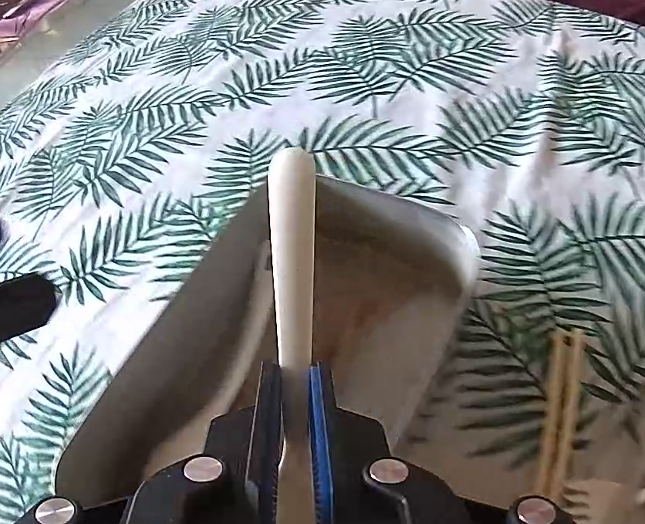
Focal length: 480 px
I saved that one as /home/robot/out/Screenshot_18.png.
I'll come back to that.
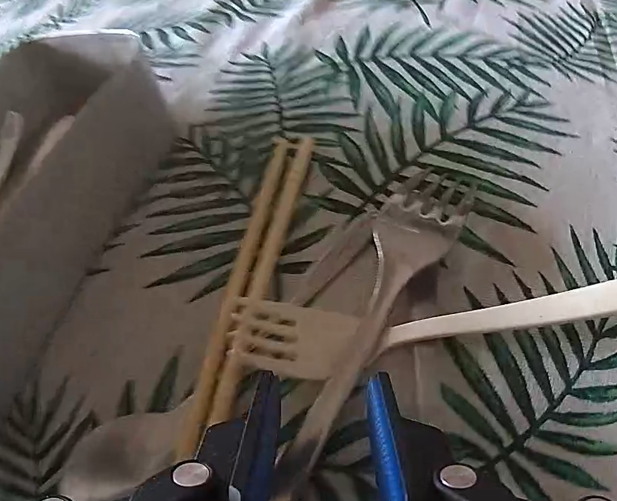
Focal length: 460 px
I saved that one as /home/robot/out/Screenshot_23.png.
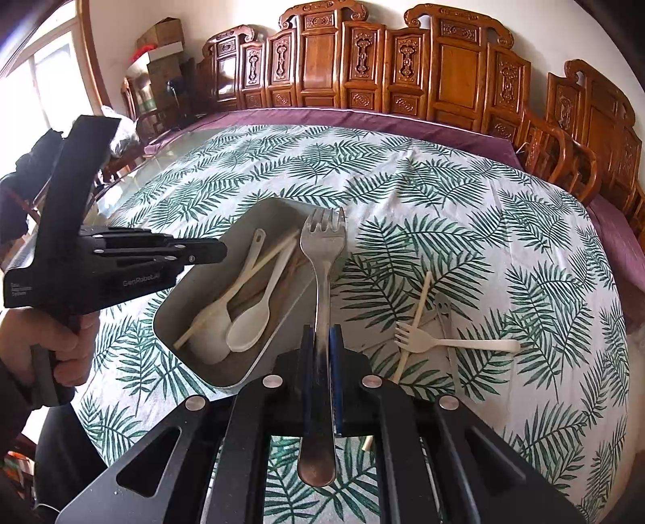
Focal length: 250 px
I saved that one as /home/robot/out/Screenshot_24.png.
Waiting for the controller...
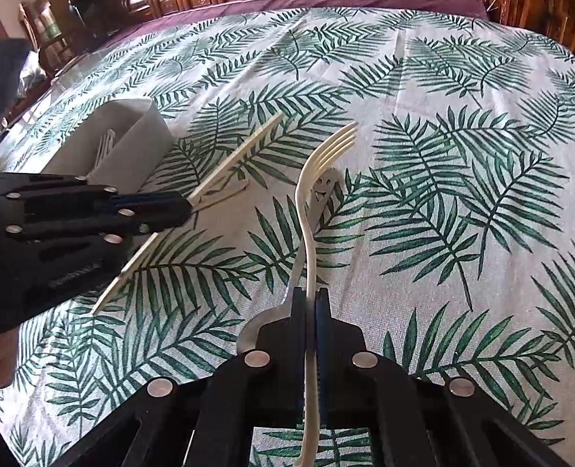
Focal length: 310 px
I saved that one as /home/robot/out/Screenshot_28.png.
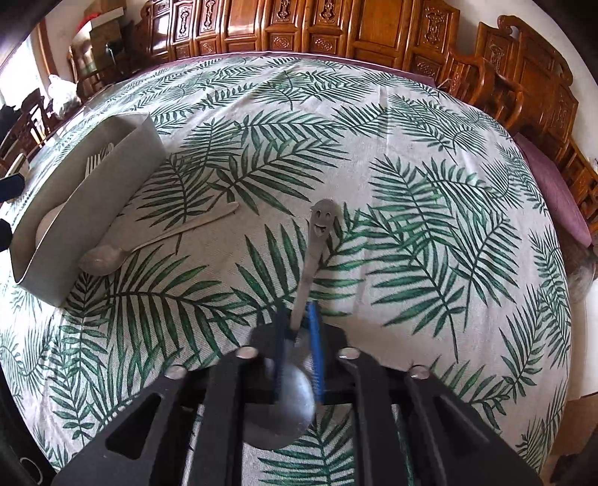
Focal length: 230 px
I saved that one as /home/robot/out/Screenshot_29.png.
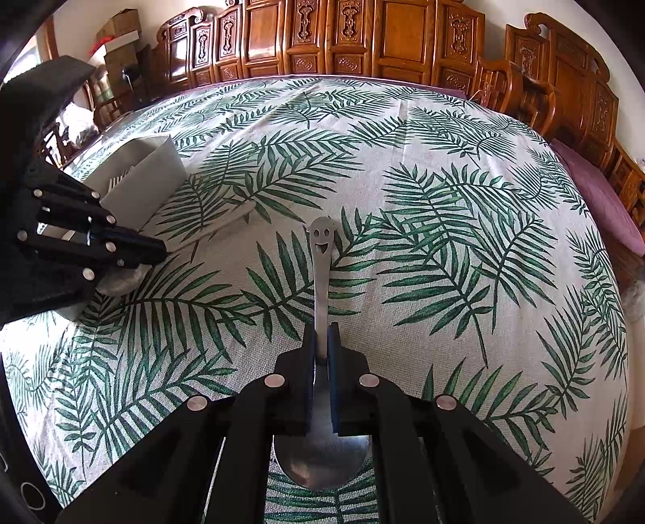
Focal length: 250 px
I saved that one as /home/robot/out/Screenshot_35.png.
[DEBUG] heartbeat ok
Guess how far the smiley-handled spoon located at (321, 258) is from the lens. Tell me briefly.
Depth: 15.0 cm.
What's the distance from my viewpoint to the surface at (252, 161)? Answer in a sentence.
It's about 22.8 cm away.
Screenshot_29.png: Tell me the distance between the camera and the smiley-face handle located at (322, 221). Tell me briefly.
15.7 cm or so.
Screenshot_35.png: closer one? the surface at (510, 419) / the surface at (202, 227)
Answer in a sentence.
It's the surface at (510, 419).
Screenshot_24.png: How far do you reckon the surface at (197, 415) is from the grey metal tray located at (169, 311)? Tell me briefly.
Around 18.5 cm, point to point.
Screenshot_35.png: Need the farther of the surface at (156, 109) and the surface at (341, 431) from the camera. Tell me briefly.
the surface at (156, 109)
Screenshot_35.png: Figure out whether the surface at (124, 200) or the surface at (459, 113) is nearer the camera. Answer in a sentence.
I'd say the surface at (124, 200).
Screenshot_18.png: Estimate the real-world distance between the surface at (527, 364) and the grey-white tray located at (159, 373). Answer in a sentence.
It comes to 18.3 cm.
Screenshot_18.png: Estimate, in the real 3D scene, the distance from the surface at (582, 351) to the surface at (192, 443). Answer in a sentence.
It comes to 20.1 cm.
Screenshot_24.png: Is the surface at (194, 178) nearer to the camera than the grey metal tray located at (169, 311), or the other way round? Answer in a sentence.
The grey metal tray located at (169, 311) is in front.
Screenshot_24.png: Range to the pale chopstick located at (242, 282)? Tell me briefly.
27.0 cm.
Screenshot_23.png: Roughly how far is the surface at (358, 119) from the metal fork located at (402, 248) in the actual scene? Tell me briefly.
Roughly 7.5 cm.
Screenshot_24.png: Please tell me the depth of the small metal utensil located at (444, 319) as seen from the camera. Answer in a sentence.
The depth is 22.6 cm.
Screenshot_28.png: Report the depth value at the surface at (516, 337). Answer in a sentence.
The surface at (516, 337) sits about 13.9 cm away.
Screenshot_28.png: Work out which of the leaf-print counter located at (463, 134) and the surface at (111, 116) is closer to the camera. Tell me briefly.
Closer: the leaf-print counter located at (463, 134)
